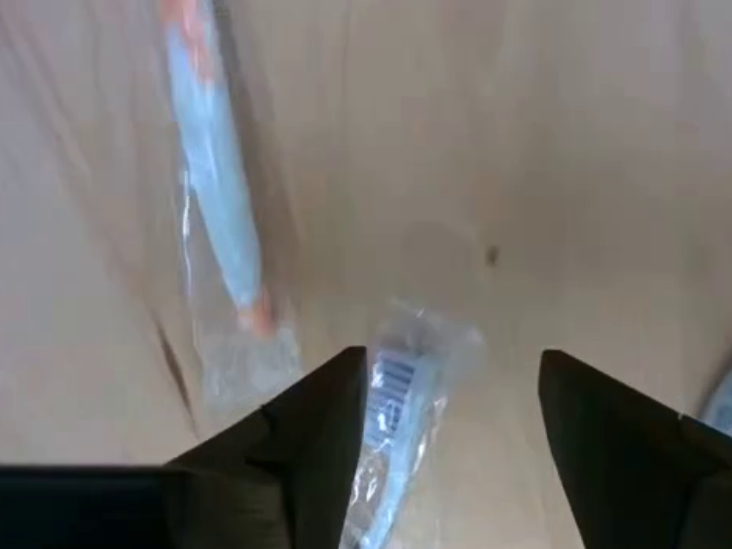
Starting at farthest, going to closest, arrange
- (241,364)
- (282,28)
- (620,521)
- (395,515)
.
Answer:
(395,515) → (241,364) → (282,28) → (620,521)

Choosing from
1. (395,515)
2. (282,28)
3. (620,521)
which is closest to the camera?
(620,521)

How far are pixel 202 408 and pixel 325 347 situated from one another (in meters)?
0.040

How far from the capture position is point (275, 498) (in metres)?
0.055

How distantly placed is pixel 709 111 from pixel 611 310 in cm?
5.5

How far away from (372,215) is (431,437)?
0.070m

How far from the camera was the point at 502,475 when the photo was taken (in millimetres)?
155

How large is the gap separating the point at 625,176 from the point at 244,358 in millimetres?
110

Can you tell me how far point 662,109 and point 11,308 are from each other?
6.61 inches

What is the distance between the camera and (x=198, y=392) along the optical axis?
143 millimetres

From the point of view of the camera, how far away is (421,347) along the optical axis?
5.41 inches

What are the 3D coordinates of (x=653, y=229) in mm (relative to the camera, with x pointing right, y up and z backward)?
(75, 12, -126)

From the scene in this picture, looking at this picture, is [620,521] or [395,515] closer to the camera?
[620,521]

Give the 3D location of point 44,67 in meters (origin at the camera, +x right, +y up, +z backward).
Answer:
(-0.068, 0.044, -0.112)

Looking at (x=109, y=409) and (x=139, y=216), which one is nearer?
(x=139, y=216)

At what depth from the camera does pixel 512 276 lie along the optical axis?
0.427 feet

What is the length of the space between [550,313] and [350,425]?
72mm

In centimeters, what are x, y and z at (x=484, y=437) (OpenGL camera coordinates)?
(3.6, -5.0, -14.9)

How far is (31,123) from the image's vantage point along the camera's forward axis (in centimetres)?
11.7

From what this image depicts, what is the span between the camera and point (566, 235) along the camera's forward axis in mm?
126

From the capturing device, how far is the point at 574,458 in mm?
85

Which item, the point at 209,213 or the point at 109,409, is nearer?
the point at 209,213

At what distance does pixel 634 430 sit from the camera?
0.217 ft
